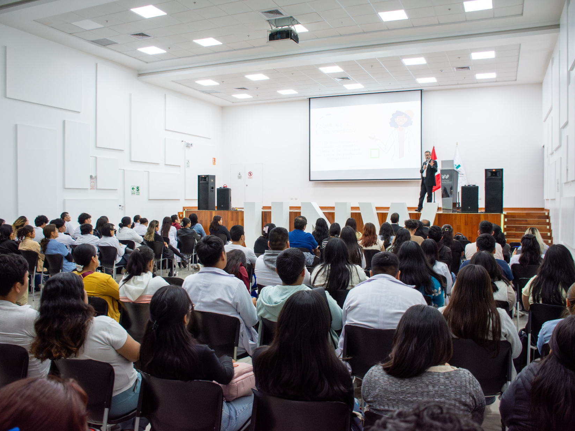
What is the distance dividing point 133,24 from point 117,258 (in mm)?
5105

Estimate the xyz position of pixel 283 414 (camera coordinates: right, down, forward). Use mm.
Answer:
(-15, 774, 1622)

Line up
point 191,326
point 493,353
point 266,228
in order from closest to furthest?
point 493,353, point 191,326, point 266,228

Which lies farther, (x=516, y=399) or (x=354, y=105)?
(x=354, y=105)

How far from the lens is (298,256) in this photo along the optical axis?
9.32 ft

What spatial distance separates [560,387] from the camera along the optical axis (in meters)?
1.42

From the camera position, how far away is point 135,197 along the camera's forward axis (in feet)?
38.9

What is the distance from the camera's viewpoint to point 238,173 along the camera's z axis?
15759 mm

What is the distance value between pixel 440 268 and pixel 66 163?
912 centimetres

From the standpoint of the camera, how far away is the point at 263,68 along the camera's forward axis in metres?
11.1

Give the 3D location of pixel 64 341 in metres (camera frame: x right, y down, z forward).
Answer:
(-1.09, 0.61, 2.03)

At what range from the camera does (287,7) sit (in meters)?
7.89

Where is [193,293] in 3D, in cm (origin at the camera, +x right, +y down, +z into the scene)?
(-67, 55, 296)

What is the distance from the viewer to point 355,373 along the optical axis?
8.57ft

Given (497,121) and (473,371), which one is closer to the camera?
(473,371)

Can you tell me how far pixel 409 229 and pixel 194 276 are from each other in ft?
12.3

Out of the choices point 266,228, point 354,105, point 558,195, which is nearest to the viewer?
point 266,228

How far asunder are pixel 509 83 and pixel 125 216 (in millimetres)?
11751

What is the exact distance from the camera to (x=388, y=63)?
34.9ft

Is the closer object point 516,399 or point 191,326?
point 516,399

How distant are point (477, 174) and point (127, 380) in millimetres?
12773

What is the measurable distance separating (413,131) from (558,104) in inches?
185

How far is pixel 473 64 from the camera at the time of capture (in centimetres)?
1062
